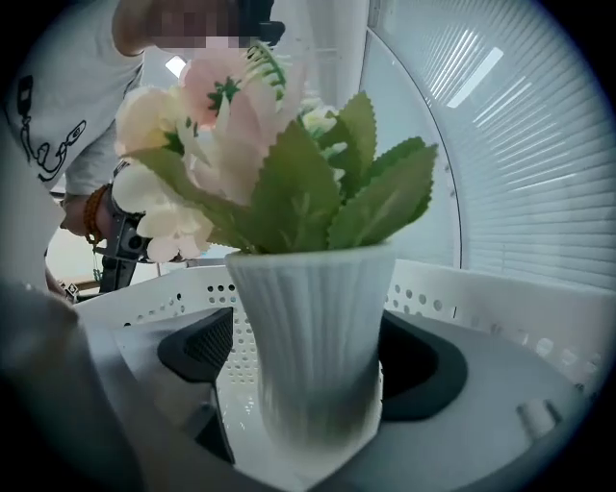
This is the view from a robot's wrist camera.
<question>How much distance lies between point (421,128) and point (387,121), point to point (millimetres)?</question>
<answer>About 348 millimeters</answer>
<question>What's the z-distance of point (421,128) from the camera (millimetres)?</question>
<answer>About 474 millimeters</answer>
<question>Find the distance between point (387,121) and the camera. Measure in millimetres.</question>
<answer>About 714 millimeters</answer>
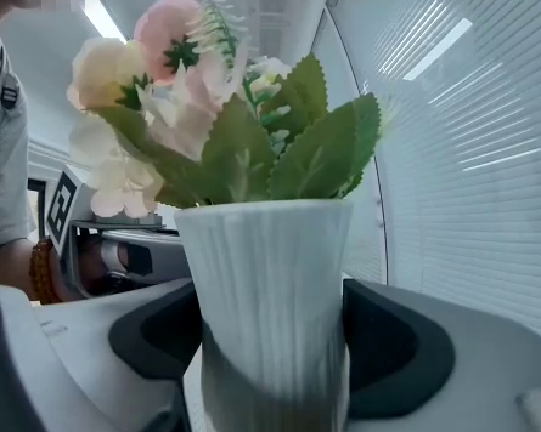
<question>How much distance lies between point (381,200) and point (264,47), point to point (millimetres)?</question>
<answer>About 2570 millimeters</answer>
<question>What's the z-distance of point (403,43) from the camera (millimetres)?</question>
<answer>About 354 millimeters</answer>
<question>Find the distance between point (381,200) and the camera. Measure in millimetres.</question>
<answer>About 672 millimeters</answer>
